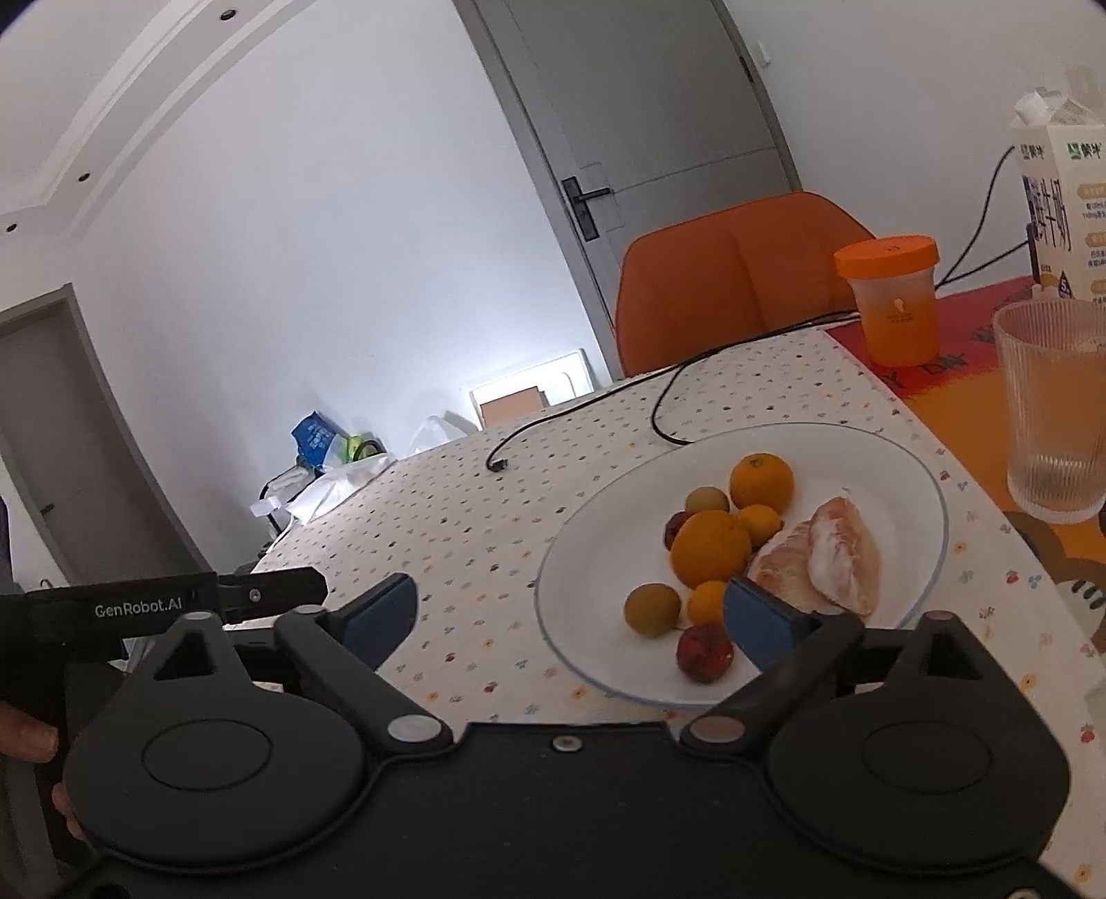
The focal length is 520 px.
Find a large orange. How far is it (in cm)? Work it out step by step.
Location: (712, 548)
Opposite edges: (671, 555), (750, 539)
Size in the image = sqrt((750 - 671)^2 + (555 - 539)^2) = 81 px
True size ≈ 4.0 cm
Depth = focal length * true size / size in the image = 520 * 4.0 / 81 = 25.7 cm
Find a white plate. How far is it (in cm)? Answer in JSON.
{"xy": [608, 550], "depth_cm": 29.1}
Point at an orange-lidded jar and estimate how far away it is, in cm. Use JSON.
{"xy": [889, 272], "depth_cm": 34.9}
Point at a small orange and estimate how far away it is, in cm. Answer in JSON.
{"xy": [762, 478], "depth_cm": 27.1}
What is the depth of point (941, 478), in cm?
23.6
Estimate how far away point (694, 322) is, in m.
0.768
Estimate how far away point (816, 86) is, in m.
1.013
